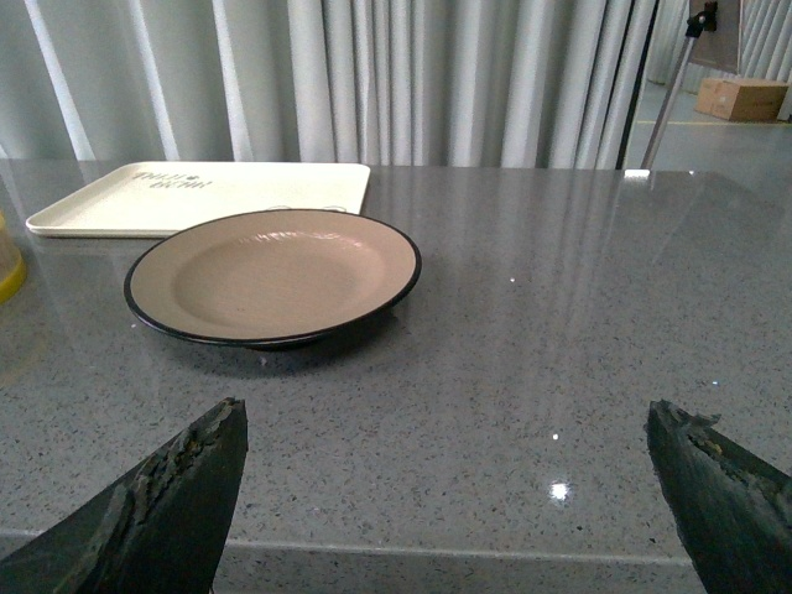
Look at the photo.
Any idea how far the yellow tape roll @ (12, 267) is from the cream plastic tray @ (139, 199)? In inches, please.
8.8
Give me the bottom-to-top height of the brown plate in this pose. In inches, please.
1.9
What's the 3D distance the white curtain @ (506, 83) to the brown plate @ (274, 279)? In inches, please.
21.5
